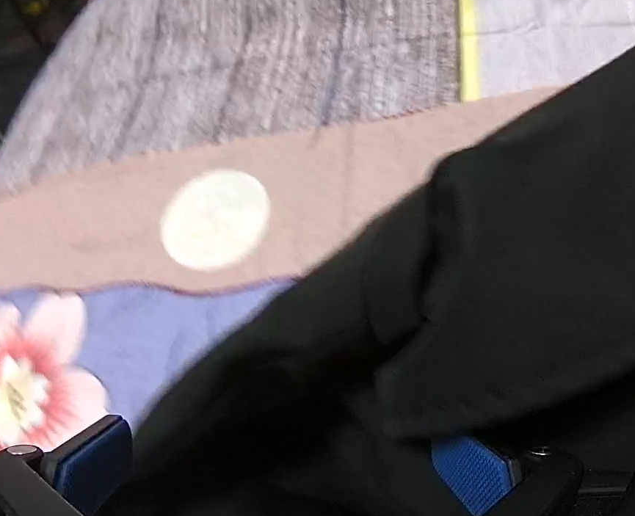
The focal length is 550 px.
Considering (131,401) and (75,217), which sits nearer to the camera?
(131,401)

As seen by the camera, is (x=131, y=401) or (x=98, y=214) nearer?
(x=131, y=401)

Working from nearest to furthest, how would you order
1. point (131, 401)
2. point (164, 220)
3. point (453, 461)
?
point (453, 461)
point (131, 401)
point (164, 220)

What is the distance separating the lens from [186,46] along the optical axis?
40.4cm

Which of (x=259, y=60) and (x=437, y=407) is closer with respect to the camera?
(x=437, y=407)

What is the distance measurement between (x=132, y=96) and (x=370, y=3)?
0.635 feet

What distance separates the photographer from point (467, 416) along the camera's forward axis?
4.63 inches

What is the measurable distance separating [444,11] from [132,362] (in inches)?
11.65

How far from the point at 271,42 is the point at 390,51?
0.091 m

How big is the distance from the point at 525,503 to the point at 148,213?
296 millimetres

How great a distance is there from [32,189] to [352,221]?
0.266 meters

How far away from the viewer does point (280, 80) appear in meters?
0.356

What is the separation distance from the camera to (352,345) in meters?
0.147

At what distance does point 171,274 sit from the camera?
0.303 metres

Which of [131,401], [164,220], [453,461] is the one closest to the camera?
[453,461]

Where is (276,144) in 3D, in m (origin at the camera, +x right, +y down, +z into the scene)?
(-0.024, -0.068, 0.326)

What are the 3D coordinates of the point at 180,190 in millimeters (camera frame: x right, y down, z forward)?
(-84, -42, 333)

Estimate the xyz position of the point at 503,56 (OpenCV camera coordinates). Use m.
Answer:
(0.114, -0.123, 0.307)

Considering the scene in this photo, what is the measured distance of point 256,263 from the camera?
0.943 ft

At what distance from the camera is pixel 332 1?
369 millimetres

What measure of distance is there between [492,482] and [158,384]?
0.669ft

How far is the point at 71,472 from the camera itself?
0.100 m

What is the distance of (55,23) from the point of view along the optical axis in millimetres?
772
